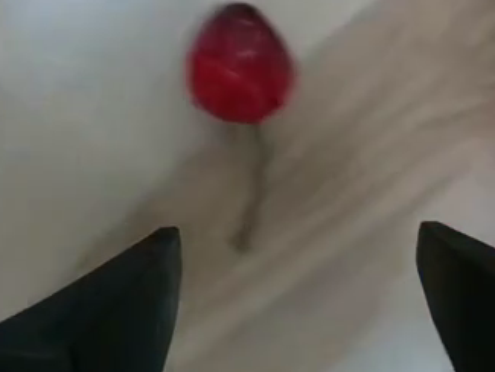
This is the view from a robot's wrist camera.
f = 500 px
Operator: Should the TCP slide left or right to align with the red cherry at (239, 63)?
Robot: The red cherry at (239, 63)? left.
